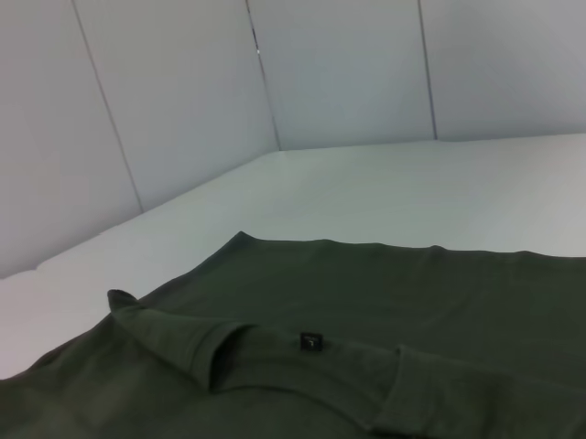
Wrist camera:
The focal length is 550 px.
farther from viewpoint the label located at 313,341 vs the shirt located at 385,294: The shirt.
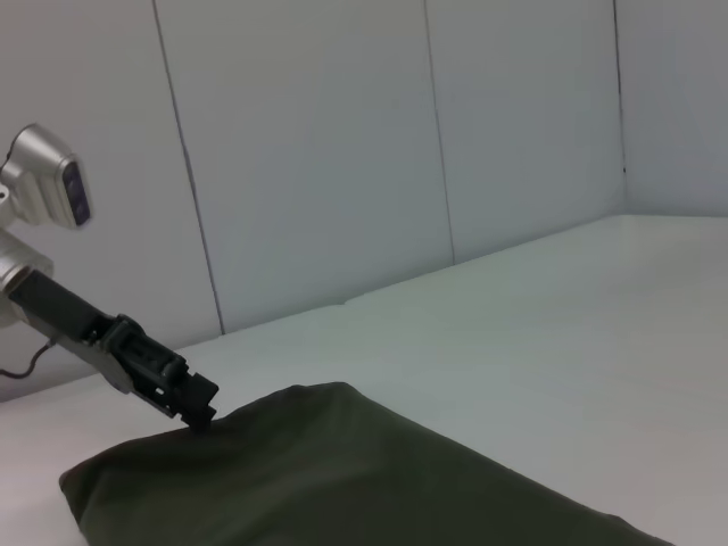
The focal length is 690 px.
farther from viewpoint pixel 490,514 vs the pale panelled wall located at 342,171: The pale panelled wall located at 342,171.
